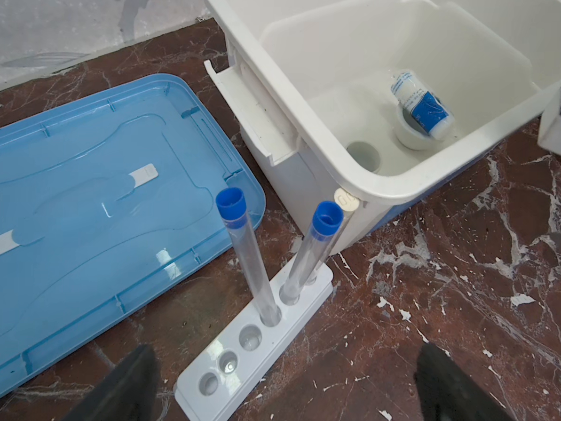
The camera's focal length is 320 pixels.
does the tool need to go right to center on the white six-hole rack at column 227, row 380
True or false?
false

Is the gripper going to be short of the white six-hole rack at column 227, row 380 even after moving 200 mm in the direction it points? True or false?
false

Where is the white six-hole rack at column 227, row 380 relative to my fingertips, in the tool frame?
41 mm left / 134 mm down / 83 mm forward

